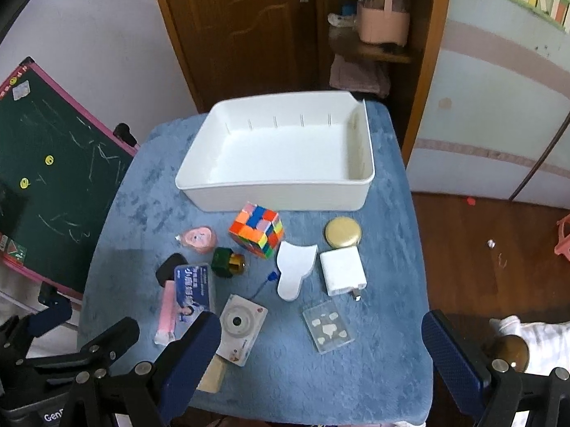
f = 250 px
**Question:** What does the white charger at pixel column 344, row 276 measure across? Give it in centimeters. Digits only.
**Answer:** 5.2

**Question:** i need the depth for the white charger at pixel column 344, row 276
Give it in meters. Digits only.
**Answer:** 0.324

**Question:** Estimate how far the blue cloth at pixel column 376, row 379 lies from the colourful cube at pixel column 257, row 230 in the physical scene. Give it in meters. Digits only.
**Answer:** 0.252

